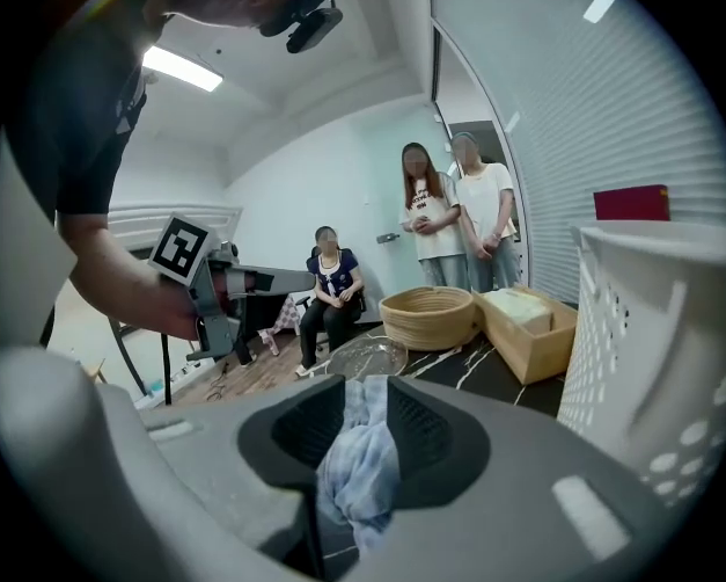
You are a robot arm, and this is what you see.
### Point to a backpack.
I can't answer that: there isn't a backpack in the photo.

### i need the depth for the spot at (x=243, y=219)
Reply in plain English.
About 7.5 feet.

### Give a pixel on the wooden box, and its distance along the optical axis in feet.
(x=523, y=334), 0.6 feet

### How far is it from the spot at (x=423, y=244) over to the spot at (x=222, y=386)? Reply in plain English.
My estimate is 8.0 feet.

